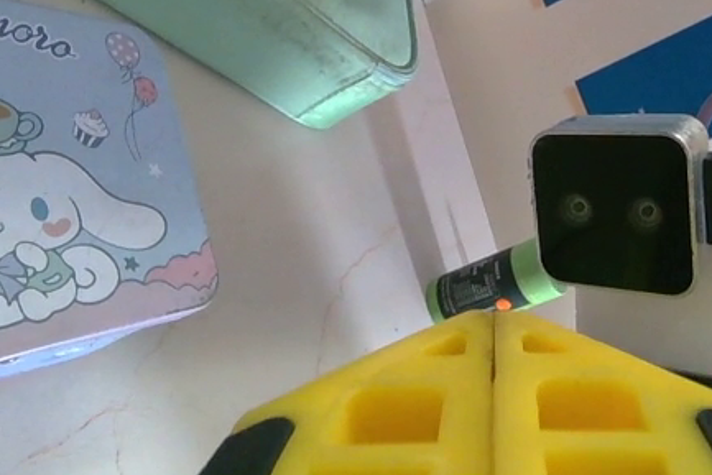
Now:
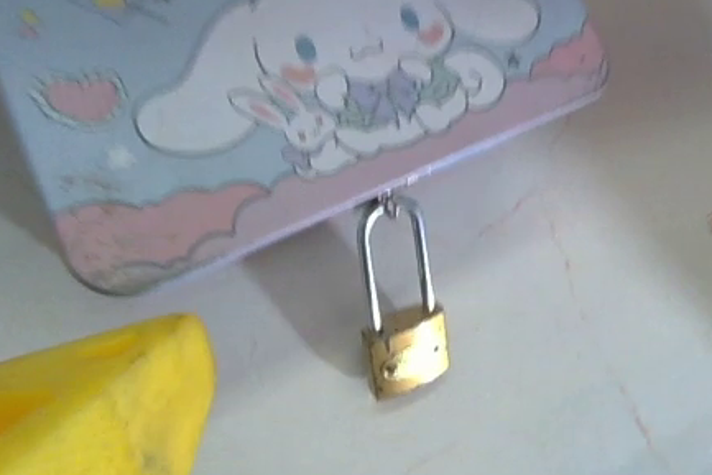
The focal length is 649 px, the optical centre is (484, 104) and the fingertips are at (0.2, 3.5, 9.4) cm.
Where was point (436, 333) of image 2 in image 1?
out of view
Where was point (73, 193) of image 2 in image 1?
out of view
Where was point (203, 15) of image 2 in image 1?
out of view
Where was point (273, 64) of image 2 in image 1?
out of view
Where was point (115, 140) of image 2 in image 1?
out of view
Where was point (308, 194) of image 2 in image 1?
out of view
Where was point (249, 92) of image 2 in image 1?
out of view
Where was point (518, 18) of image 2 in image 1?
[145, 229]
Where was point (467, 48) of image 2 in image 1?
[89, 246]
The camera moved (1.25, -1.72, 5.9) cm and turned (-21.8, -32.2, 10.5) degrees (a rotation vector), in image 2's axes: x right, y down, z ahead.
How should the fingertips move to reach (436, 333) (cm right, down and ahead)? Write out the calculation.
Match in image 1: out of view, so can't triangulate
Depth by eye ≈ 23.2 cm
Right of the camera = (x - centre x) * depth / focal length = (436 - 484) * 23.2 / 649 = -1.7 cm
Down from the camera = (y - centre y) * depth / focal length = (333 - 104) * 23.2 / 649 = 8.2 cm
Offset = (right, down, depth) - fingertips = (-1.7, 8.2, 23.2) - (0.2, 3.5, 9.4) = (-1.9, 4.7, 13.8) cm
Is that point where the fingertips would close? no
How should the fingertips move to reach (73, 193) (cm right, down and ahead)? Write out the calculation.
Match in image 1: out of view, so can't triangulate
Depth by eye ≈ 14.9 cm
Right of the camera ≈ -9.6 cm
Down from the camera ≈ 2.1 cm
Offset = (right, down, depth) - fingertips = (-9.6, 2.1, 14.9) - (0.2, 3.5, 9.4) = (-9.8, -1.4, 5.5) cm
Is that point where the fingertips would close? no
